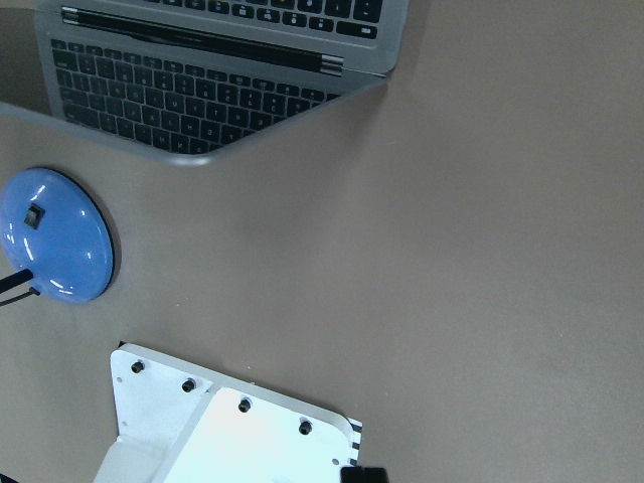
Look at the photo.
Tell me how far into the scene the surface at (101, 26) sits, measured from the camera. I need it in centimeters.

Around 35.6 cm.

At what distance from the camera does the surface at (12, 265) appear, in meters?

Estimated at 0.477 m.

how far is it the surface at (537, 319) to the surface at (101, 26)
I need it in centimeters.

It comes to 38.7 cm.

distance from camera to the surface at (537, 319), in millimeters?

319 mm.

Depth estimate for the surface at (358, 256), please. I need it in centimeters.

It's 35.2 cm away.

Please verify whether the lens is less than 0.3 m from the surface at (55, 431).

No

